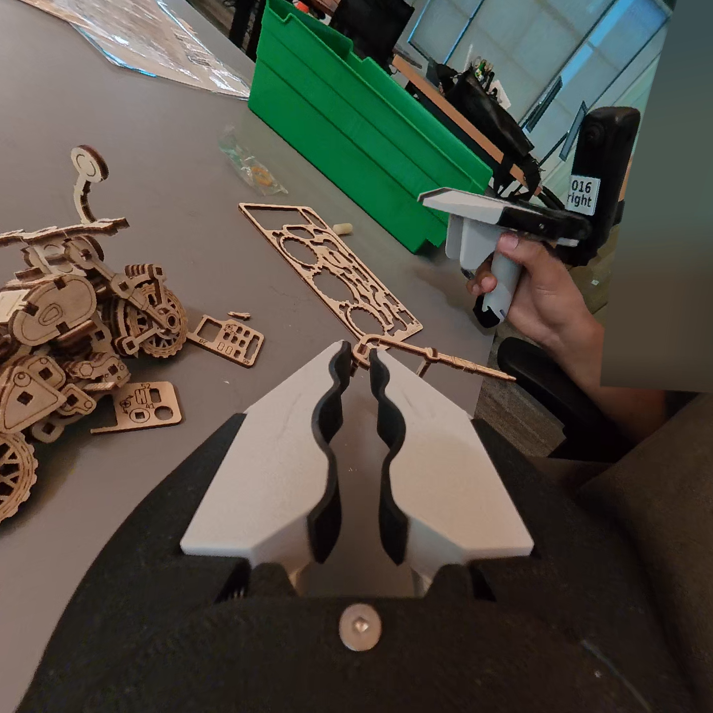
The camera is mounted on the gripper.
(1) Going by depth from the camera, is the spot at (677, 678) the nearer one relative to the spot at (489, 33)? (yes/no)
Solution: yes
(2) whether the spot at (550, 361) is farther from the viewer than the spot at (475, 229)
(yes/no)
Solution: yes
(3) Estimate depth: the spot at (364, 586).
Solution: around 154 millimeters
(4) Can you tell if the spot at (580, 499) is closer to the camera than the spot at (197, 123)? (yes/no)
Solution: yes
